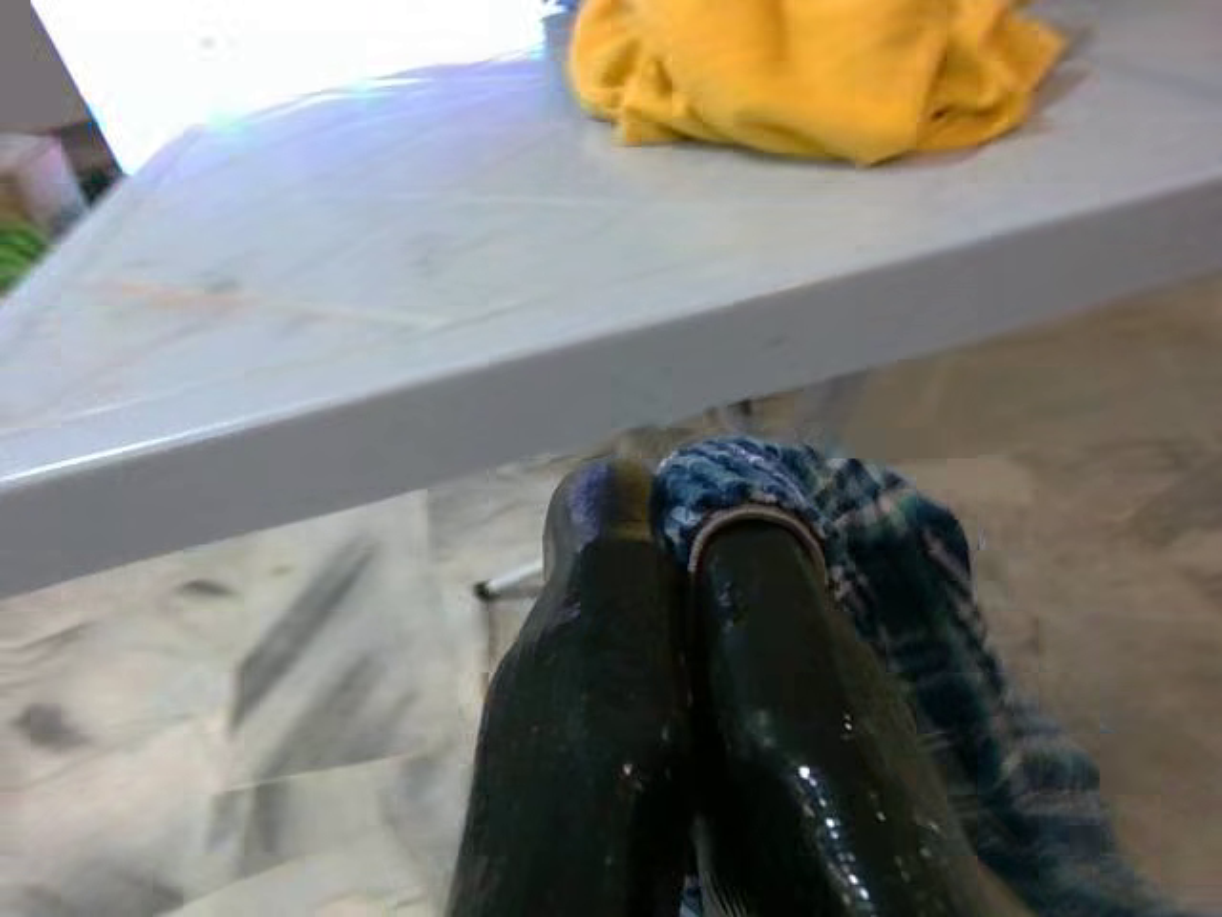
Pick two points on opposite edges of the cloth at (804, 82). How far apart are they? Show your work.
Real span ≈ 21.5 cm
Edges: (571, 82), (1039, 82)
Span in pixels = 1039 - 571 = 468 px
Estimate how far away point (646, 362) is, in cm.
24.1
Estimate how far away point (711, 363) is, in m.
0.246
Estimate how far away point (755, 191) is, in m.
0.292
